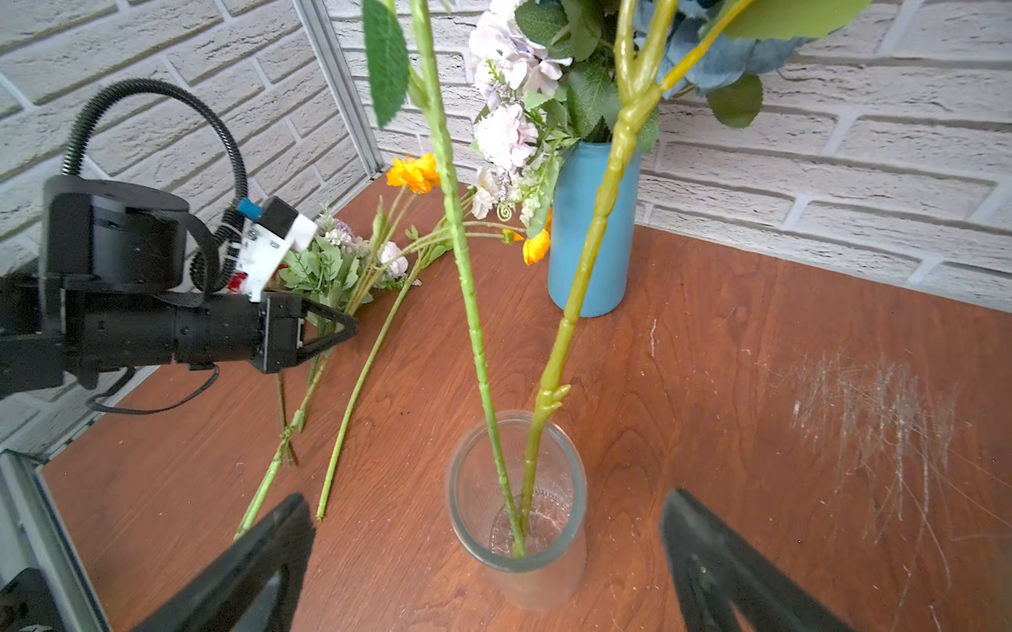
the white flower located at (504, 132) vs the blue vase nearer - the white flower
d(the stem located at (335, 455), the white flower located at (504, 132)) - 14 in
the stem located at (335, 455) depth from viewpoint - 16 in
